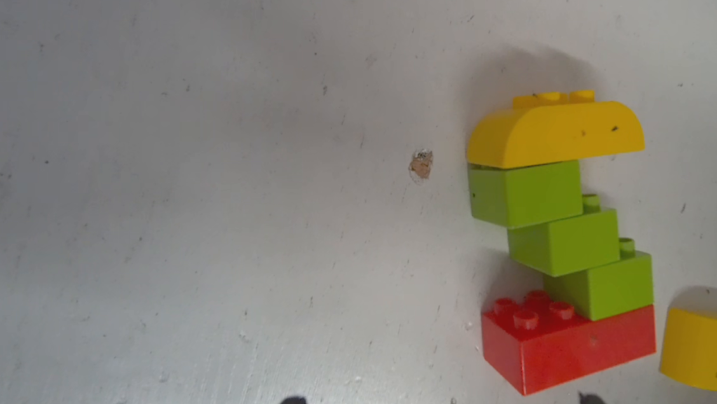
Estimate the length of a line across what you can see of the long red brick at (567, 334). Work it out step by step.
Real size ≈ 7.0 cm
Edge pixels: (484, 354), (654, 314)
Apparent size = sqrt((654 - 484)^2 + (354 - 314)^2) = 175 px
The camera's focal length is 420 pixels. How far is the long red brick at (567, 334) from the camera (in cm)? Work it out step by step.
Depth = focal length * real size / apparent size = 420 * 7.0 / 175 = 16.8 cm
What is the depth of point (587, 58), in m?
0.202
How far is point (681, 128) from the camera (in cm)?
22.4
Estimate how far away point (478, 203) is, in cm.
17.5
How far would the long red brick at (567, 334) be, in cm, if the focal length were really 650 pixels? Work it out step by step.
Depth = focal length * real size / apparent size = 650 * 7.0 / 175 = 26.0 cm
